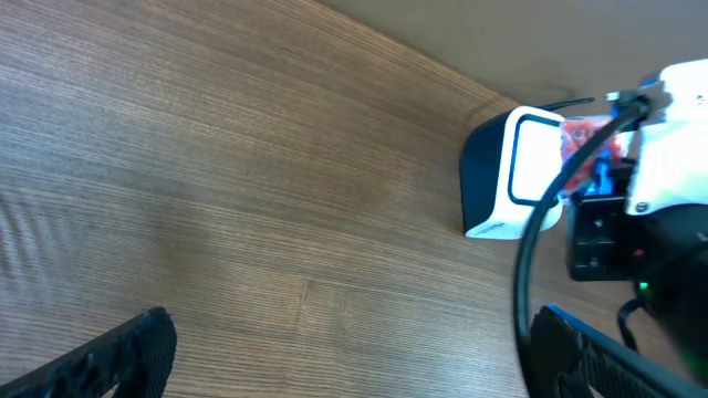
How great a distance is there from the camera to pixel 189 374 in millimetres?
256

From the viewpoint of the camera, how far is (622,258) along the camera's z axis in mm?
214

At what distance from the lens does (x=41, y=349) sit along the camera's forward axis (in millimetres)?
228

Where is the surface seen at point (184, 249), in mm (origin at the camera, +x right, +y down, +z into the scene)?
(-132, 38, 276)

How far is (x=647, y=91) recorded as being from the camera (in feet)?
0.610

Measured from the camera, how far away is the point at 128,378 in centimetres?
7.9

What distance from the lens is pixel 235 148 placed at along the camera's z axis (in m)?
0.310

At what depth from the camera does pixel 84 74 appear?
27.8 centimetres

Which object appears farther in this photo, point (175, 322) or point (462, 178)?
point (462, 178)

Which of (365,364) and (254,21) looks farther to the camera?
(254,21)

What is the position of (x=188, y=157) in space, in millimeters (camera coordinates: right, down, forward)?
(-136, -35, 293)

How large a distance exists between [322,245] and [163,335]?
0.229m

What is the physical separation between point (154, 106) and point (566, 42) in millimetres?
406

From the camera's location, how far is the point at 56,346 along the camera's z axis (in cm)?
23.2

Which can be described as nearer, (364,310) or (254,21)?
(364,310)

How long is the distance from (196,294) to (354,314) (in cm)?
13.1

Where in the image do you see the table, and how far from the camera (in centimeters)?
(221, 167), 30.2 centimeters

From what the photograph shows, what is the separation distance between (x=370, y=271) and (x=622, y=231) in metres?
0.194

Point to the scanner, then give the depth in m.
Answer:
(512,176), 0.333 m
